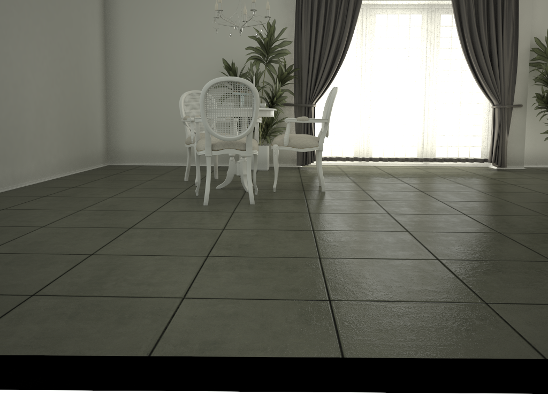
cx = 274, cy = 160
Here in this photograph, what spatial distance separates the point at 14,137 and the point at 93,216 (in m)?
2.02

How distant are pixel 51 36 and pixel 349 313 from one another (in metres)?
5.22

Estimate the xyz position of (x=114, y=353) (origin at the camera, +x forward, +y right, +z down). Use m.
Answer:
(1.45, -0.49, 0.59)

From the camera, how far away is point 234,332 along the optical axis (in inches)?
62.7

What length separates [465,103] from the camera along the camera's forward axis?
709 cm

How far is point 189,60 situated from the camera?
720 cm

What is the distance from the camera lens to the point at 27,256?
245cm

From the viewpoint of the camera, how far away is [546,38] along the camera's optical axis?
23.4 ft

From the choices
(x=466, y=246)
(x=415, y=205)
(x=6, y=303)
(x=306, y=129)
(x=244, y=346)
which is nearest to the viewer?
(x=244, y=346)

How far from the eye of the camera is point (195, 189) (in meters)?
4.83

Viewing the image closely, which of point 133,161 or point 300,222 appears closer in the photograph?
point 300,222

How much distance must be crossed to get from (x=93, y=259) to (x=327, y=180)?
365cm

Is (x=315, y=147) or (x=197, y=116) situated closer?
(x=197, y=116)

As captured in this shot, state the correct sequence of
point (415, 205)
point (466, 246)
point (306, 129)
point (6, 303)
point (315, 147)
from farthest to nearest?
point (306, 129)
point (315, 147)
point (415, 205)
point (466, 246)
point (6, 303)

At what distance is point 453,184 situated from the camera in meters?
5.38

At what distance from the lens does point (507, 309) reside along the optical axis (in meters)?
1.80

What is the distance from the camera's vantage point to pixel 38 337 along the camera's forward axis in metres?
1.54

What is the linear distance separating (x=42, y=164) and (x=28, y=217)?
7.14ft

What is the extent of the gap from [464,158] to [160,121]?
183 inches

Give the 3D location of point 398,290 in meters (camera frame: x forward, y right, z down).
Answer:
(2.00, 0.53, 0.55)

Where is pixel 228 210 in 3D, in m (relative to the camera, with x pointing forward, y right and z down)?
(3.76, -0.36, 0.39)

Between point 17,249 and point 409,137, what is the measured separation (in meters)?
5.81

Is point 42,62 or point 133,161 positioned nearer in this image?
point 42,62
